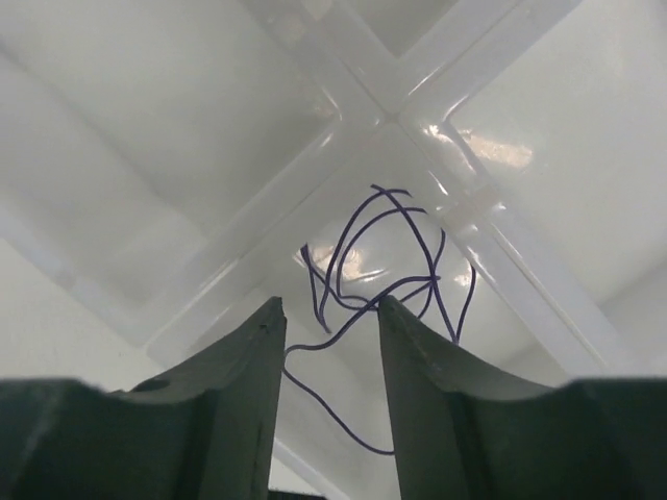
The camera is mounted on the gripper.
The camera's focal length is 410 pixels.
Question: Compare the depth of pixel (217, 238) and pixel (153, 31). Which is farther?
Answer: That's pixel (153, 31).

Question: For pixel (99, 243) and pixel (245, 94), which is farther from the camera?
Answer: pixel (245, 94)

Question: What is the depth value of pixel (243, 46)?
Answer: The camera is 17.8 centimeters from pixel (243, 46).

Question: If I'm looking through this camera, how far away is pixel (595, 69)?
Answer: 17.2 centimeters from the camera.

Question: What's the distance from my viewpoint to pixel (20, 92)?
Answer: The depth is 17.3 centimeters.

